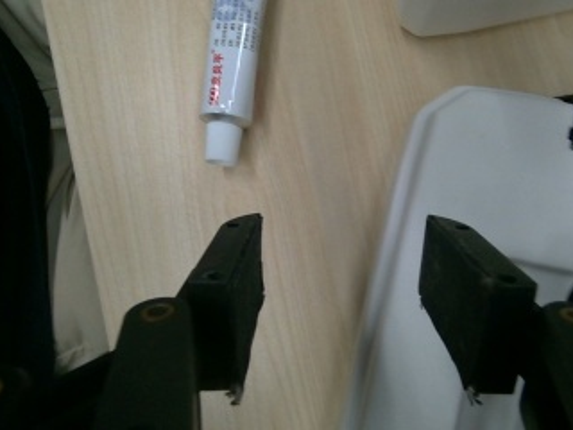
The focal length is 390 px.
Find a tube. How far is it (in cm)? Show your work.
Position in the image: (226, 45)
Opposite edges: (204, 78), (254, 84)
Apparent size = sqrt((254 - 204)^2 + (84 - 78)^2) = 50 px
Physical size ≈ 2.0 cm
Depth = focal length * physical size / apparent size = 390 * 2.0 / 50 = 15.6 cm
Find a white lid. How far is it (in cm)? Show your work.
Position in the image: (224, 131)
Opposite edges: (223, 122), (223, 165)
Apparent size = 165 - 122 = 43 px
Physical size ≈ 1.8 cm
Depth = focal length * physical size / apparent size = 390 * 1.8 / 43 = 16.3 cm
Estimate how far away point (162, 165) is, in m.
0.178
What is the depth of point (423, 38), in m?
0.174
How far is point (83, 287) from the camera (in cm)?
25.6
